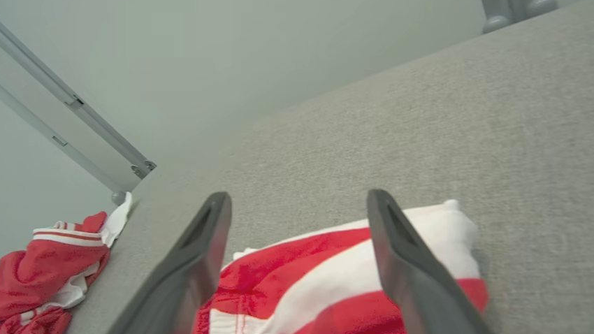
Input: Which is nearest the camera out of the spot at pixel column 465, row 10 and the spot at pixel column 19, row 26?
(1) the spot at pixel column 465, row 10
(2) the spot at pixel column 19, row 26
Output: (1) the spot at pixel column 465, row 10
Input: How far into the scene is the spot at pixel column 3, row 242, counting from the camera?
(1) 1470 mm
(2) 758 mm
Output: (2) 758 mm
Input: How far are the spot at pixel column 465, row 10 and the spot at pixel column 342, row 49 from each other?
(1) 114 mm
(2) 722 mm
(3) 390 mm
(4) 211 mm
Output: (4) 211 mm
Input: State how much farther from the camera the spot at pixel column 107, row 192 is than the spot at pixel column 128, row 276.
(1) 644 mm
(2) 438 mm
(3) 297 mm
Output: (1) 644 mm
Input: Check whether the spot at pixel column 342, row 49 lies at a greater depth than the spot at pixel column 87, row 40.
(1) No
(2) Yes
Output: (1) No
